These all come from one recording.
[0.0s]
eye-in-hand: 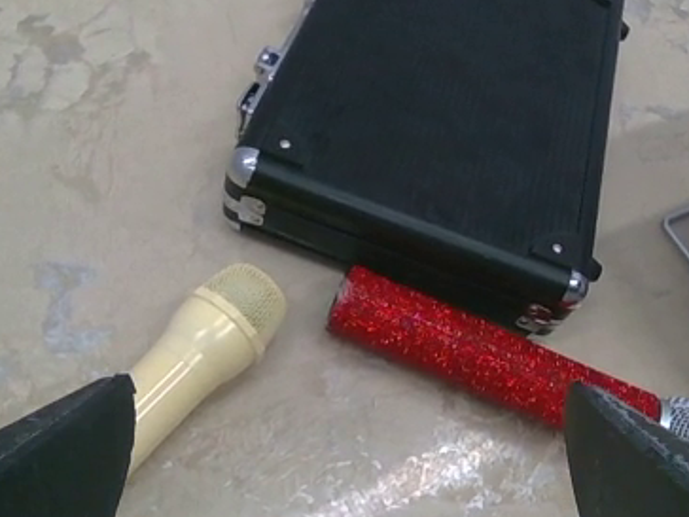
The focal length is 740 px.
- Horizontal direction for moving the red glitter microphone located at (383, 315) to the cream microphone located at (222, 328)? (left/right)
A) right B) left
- B) left
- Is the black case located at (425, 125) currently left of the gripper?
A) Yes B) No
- B) No
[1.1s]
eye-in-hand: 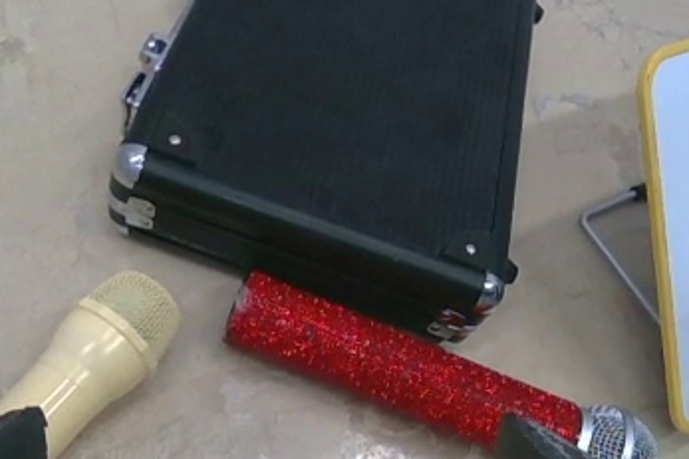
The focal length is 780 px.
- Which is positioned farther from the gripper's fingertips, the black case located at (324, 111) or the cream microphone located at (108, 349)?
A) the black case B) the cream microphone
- A) the black case
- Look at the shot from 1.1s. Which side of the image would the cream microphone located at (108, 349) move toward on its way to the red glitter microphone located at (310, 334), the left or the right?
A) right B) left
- A) right
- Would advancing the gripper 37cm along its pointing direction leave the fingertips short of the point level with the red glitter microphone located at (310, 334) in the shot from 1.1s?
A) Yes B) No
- B) No
